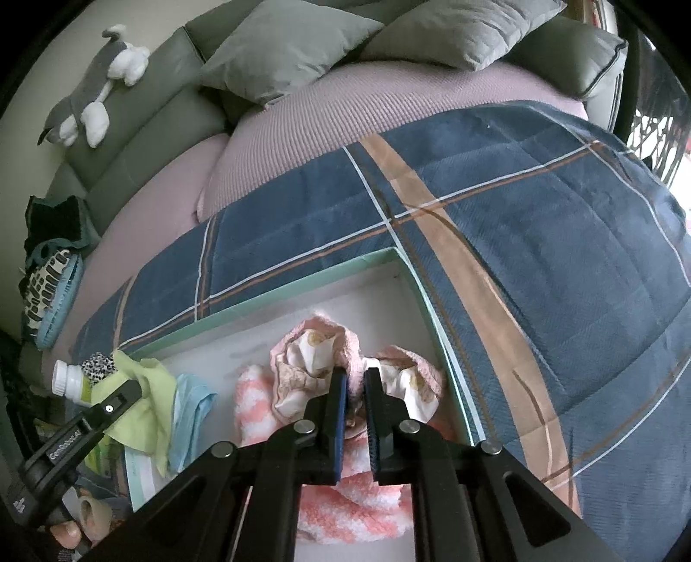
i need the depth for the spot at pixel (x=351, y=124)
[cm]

31.3 cm

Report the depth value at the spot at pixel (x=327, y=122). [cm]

33.4 cm

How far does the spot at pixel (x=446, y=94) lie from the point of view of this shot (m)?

0.287 m

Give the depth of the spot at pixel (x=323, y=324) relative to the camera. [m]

0.126 m

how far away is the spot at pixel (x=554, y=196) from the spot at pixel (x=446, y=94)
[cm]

26.7 cm

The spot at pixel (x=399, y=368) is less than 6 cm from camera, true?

No

